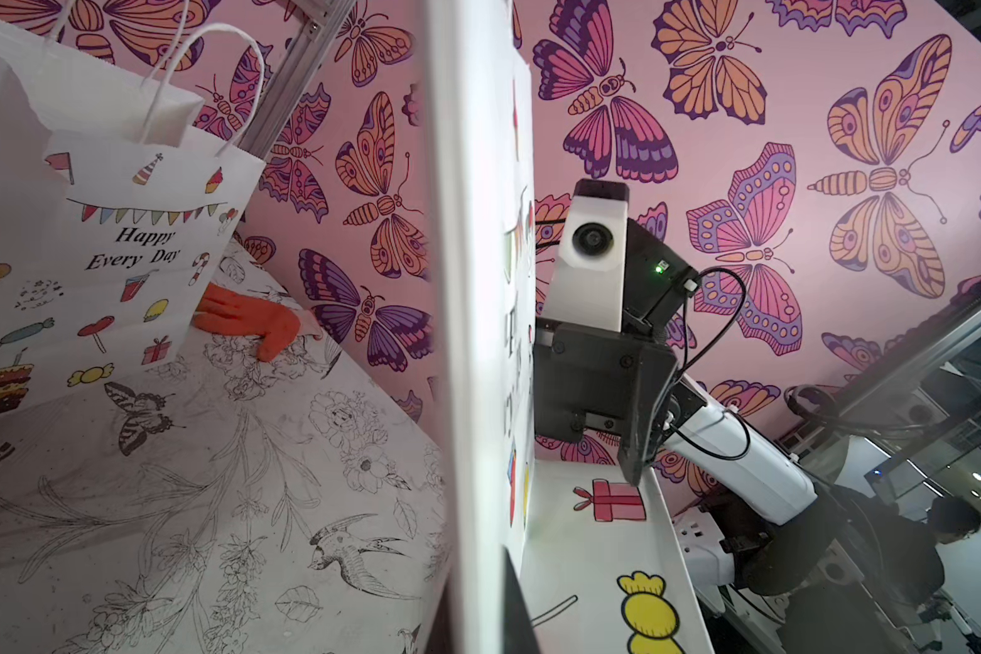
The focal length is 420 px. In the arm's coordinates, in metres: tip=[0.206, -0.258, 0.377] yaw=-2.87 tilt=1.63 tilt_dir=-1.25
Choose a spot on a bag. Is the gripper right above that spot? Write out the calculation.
Bag: at (74, 201)
Going straight down, the gripper lands: below the image
Error right in the image ~ -0.251 m
Error up in the image ~ 0.233 m
Image right, in the arm's axes = (cos(yaw), sin(yaw)) = (cos(-2.87), sin(-2.87)) = (-0.963, -0.268)
Image up, in the arm's axes = (-sin(yaw), cos(yaw)) = (0.268, -0.963)
Move = error right * image right + error up * image up = -0.251 * (-0.963, -0.268) + 0.233 * (0.268, -0.963) = (0.304, -0.157) m
New position = tip + move = (0.206, -0.258) + (0.304, -0.157) = (0.510, -0.415) m
Distance to move = sqrt(0.304**2 + (-0.157)**2) = 0.342 m
Lined up (within 0.02 m)? 0.342 >= 0.02, so no
